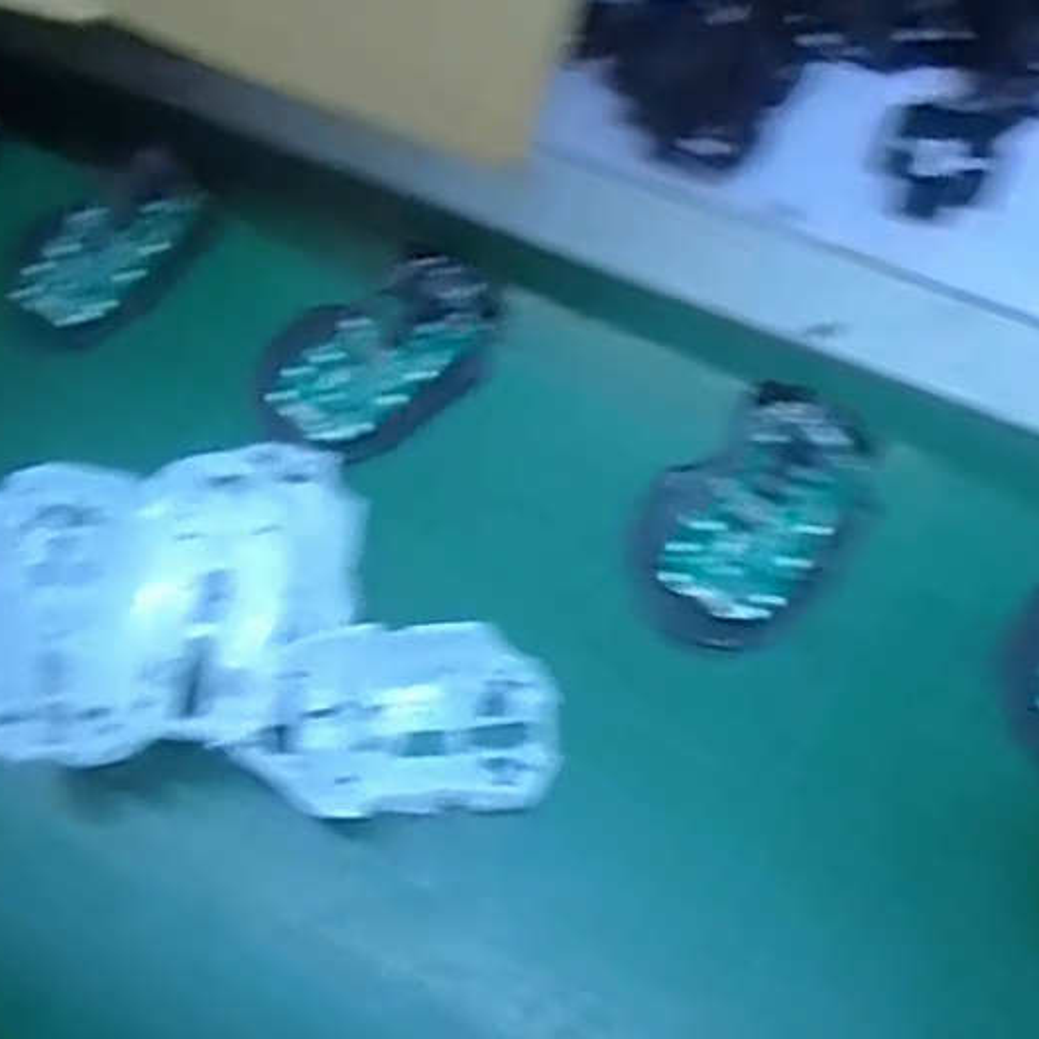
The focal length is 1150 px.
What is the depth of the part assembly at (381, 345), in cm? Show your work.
Edges: (265, 421), (503, 294)
Real span ≈ 11.7 cm
Span in the image = sqrt((503 - 265)^2 + (421 - 294)^2) = 270 px
Depth = focal length * real span / span in the image = 1150 * 11.7 / 270 = 49.8 cm
